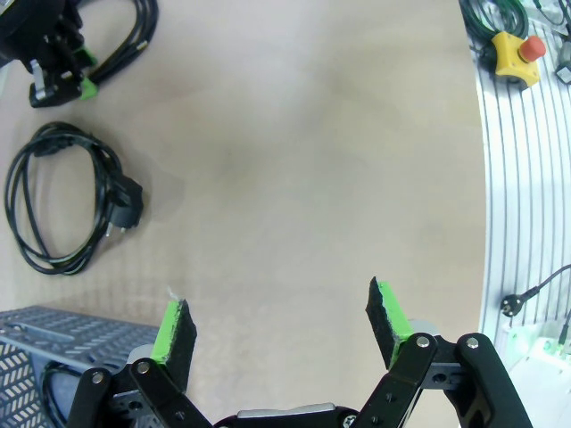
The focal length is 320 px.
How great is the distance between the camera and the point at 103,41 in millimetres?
294

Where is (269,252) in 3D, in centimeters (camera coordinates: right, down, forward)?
(-1.4, 3.0, 28.5)

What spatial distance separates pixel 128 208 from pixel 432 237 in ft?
0.901

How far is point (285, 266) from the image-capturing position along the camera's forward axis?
0.284 metres

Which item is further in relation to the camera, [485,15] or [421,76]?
[485,15]

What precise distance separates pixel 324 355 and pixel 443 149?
0.747 feet

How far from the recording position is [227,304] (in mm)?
284

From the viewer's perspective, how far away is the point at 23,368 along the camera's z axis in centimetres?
26.2

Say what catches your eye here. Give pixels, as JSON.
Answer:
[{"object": "plug cable", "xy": [54, 209]}]

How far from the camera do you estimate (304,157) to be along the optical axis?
0.287 metres

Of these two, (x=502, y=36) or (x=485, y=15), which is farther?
(x=485, y=15)

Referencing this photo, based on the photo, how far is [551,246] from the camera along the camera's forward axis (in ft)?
1.371

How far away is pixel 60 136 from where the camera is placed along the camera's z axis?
268 millimetres

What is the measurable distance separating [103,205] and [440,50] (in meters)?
0.378

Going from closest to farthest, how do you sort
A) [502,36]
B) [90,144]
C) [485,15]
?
[90,144] → [502,36] → [485,15]

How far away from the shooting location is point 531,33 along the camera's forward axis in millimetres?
422

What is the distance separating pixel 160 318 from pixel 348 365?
0.184m

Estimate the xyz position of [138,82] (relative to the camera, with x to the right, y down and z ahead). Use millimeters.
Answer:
(-152, -141, 292)
